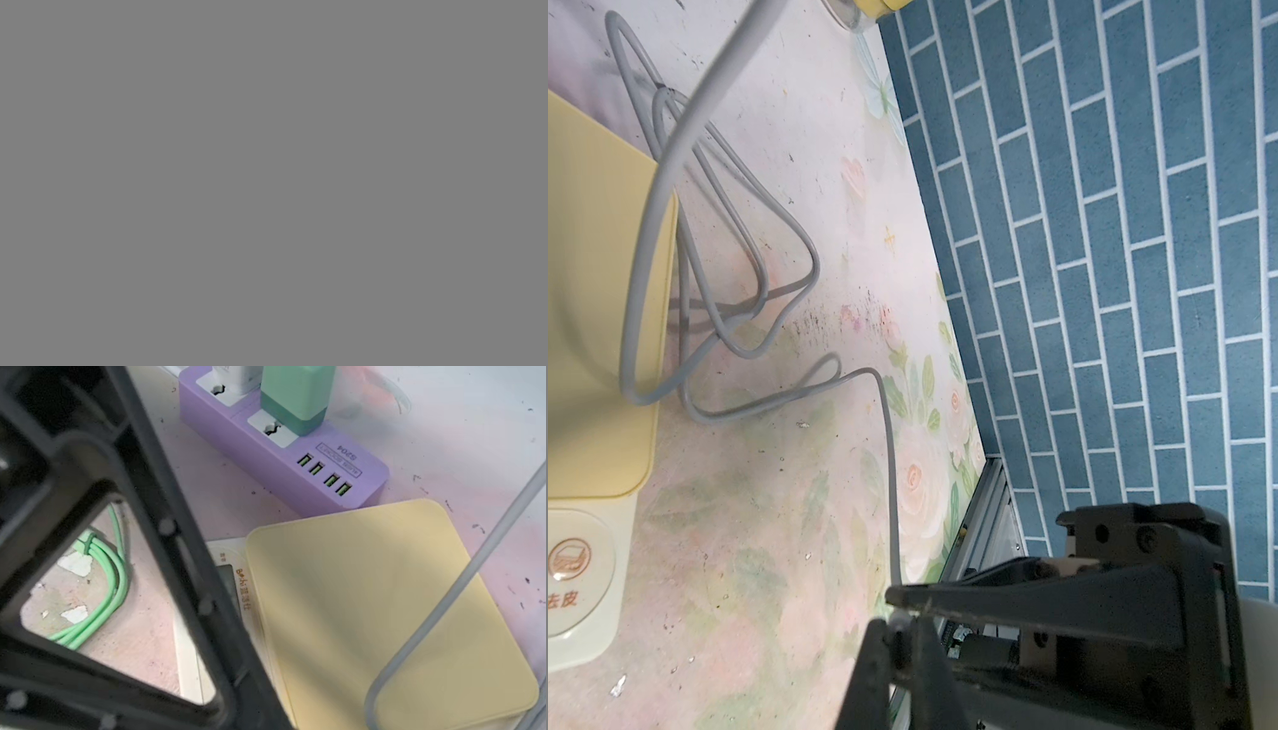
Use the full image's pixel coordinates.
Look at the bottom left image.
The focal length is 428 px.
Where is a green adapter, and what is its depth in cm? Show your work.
Position in the image: (298, 381)
Edge pixels: (261, 377), (332, 389)
Span in the image = sqrt((332 - 261)^2 + (389 - 377)^2) = 72 px
True span: about 4.6 cm
Depth = focal length * true span / span in the image = 428 * 4.6 / 72 = 27.3 cm
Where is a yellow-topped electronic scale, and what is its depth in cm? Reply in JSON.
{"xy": [375, 624], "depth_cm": 21.9}
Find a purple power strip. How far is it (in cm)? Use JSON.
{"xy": [289, 458], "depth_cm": 28.4}
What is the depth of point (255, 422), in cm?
29.5
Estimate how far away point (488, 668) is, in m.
0.22
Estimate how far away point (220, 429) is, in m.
0.31
